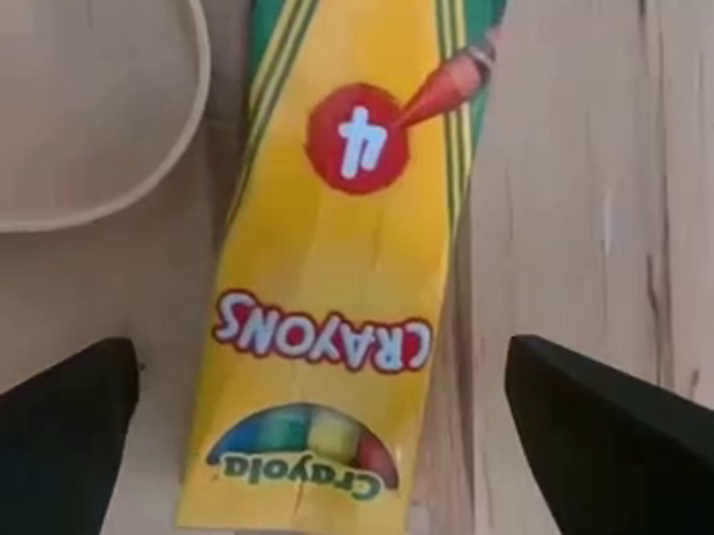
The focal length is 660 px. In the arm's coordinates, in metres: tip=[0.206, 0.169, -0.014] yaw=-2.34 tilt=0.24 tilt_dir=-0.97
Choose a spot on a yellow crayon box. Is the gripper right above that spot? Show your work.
Yellow crayon box: at (343, 209)
Spot straight below the gripper: (334, 357)
Gap right in the picture ≈ -0.002 m
Gap up in the picture ≈ 0.026 m
Picture right, in the arm's axes = (cos(yaw), sin(yaw)) = (cos(-2.34), sin(-2.34)) = (-0.696, -0.718)
Picture up, in the arm's axes = (-sin(yaw), cos(yaw)) = (0.718, -0.696)
Move = gap right · picture right + gap up · picture up = -0.002 · (-0.696, -0.718) + 0.026 · (0.718, -0.696) = (0.020, -0.017) m
Target = tip + move = (0.206, 0.169) + (0.020, -0.017) = (0.226, 0.152) m
Distance to move = √(0.020² + (-0.017)²) = 0.026 m
Lined up (within 0.02 m)? 0.026 ≥ 0.02, so no
